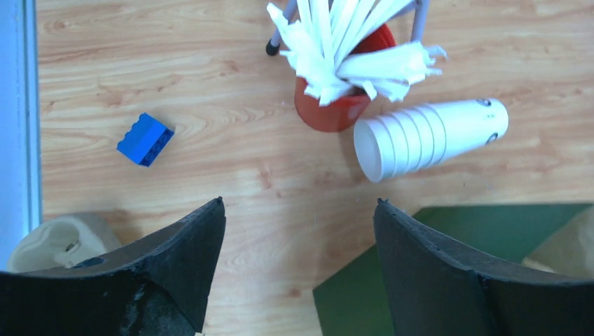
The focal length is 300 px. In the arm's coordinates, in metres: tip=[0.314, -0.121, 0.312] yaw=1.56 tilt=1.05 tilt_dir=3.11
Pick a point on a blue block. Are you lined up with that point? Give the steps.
Blue block: pixel (147, 136)
Going straight down, the gripper lands at: (293, 214)
Offset right in the picture ≈ -0.203 m
Offset up in the picture ≈ 0.104 m
Picture right, in the arm's axes = (cos(yaw), sin(yaw)) = (cos(1.56), sin(1.56)) = (0.011, 1.000)
Picture up, in the arm's axes = (-sin(yaw), cos(yaw)) = (-1.000, 0.011)
Move = offset right * picture right + offset up * picture up = -0.203 * (0.011, 1.000) + 0.104 * (-1.000, 0.011) = (-0.106, -0.202) m
New position = tip + move = (0.314, -0.121) + (-0.106, -0.202) = (0.208, -0.323) m
Distance to move = sqrt((-0.106)^2 + (-0.202)^2) = 0.228 m
Lined up (within 0.02 m)? 0.228 >= 0.02, so no
